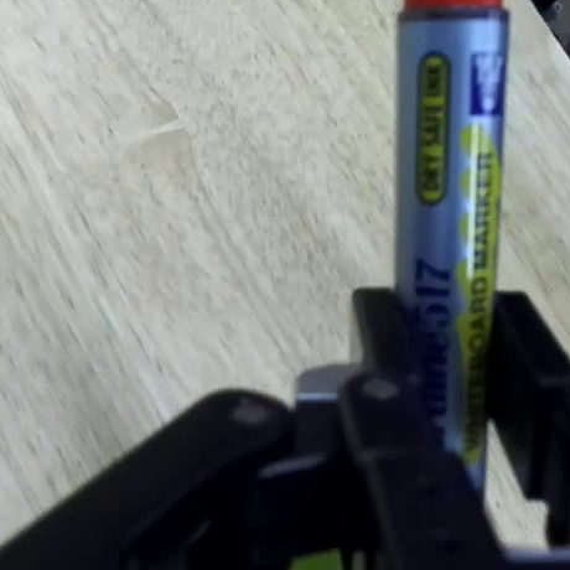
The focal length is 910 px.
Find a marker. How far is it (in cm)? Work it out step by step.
Pixel: (450, 169)
Edge pixels: (396, 228), (498, 233)
Apparent size = sqrt((498 - 396)^2 + (233 - 228)^2) = 102 px
Physical size ≈ 1.7 cm
Distance = focal length * physical size / apparent size = 910 * 1.7 / 102 = 15.2 cm
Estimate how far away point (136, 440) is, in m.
0.297
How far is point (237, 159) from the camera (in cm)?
34.6
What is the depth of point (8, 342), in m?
0.294
